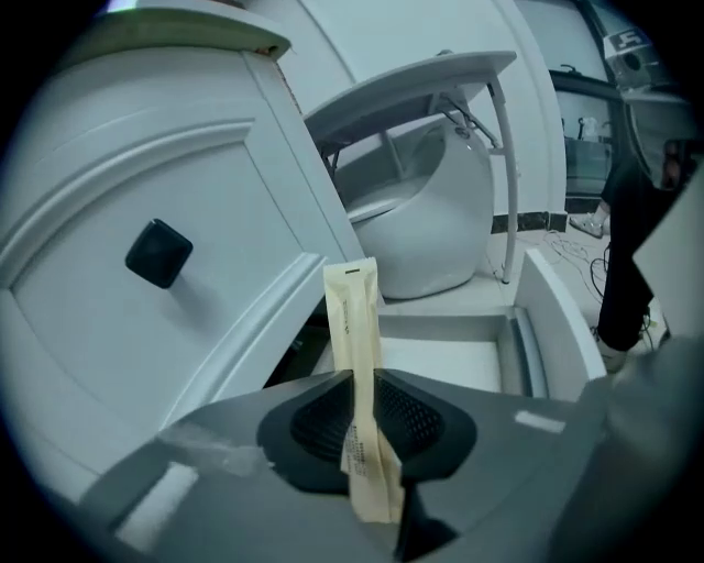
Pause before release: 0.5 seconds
> In terms of distance from the camera, does point 457,388 exceed the long cream paper packet @ 353,312? Write 1 for yes and 0 for no.
0
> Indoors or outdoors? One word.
Indoors
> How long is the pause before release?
The pause before release is 0.5 seconds.
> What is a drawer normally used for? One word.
Storage
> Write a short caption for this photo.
A gripper holds a slim paper packet near an open white drawer.
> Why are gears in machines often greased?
Grease reduces friction and wear between the gear teeth.
